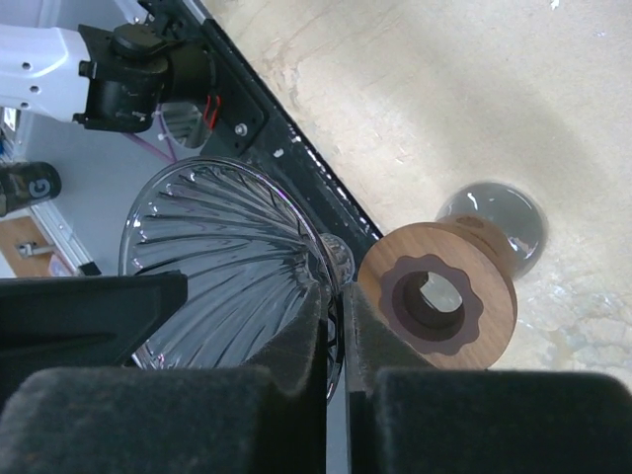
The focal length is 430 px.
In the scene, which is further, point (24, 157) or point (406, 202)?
point (24, 157)

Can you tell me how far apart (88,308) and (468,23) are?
0.32 meters

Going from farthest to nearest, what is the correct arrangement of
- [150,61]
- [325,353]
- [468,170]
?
[150,61]
[468,170]
[325,353]

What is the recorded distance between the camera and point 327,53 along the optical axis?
40.5cm

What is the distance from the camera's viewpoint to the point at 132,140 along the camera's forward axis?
24.05 inches

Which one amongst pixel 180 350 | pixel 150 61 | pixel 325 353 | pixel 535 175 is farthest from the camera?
pixel 150 61

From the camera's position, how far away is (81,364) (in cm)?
17.2

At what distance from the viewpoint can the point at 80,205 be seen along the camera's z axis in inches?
29.81

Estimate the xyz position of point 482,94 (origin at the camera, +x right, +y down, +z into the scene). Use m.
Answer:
(0.133, -0.114, 0.335)

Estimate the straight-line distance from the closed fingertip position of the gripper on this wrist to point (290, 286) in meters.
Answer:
0.05

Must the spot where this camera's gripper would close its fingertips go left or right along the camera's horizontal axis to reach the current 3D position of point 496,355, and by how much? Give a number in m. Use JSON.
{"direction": "right", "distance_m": 0.097}

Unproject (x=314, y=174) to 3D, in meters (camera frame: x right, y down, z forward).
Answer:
(-0.001, -0.065, 0.452)

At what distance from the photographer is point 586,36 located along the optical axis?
0.28 metres

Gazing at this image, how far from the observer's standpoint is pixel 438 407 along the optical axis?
31mm

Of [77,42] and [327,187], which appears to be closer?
[77,42]

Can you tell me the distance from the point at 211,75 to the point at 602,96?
0.37 metres

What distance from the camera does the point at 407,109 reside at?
375mm

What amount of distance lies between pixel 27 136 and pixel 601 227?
887mm

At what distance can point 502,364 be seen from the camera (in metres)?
0.40

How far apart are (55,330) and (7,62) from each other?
0.27 metres

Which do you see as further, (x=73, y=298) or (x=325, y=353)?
(x=73, y=298)

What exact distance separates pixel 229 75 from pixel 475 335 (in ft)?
1.22

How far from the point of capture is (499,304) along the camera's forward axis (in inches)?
9.05

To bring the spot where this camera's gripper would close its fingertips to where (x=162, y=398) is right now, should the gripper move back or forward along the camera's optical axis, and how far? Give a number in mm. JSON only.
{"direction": "back", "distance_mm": 116}

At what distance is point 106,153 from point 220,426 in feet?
2.34

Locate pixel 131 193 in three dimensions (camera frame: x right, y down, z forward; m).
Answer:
(-0.272, -0.065, 0.654)

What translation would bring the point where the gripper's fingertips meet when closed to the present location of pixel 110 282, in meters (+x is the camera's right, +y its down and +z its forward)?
(-0.090, 0.001, 0.028)
